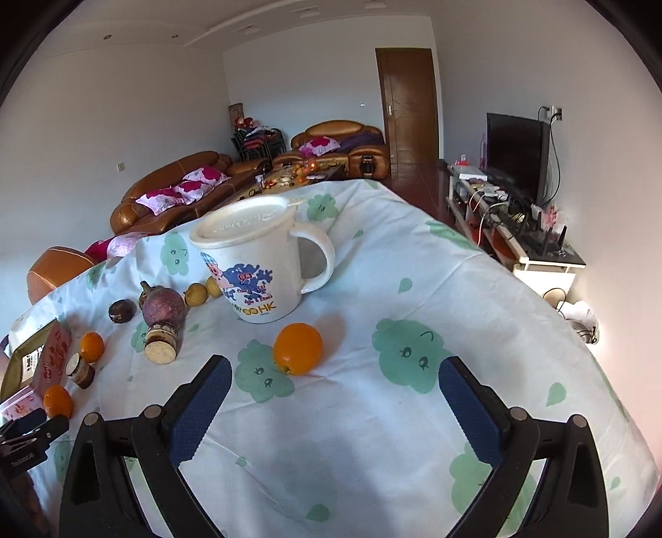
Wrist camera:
1. Give me the width of the small orange, please. Measure in meters. Digits only.
0.036
2. So how far away from us is the TV stand in this picture, in meters? Digits only.
0.773
3. distance from camera to the small orange, in meters? Digits only.
0.171
4. Depth of the cartoon mug from the viewer, in meters? Digits only.
0.193
5. distance the TV stand @ (538, 248) and the small orange @ (297, 347)
Measure in meters. Digits only.
1.058
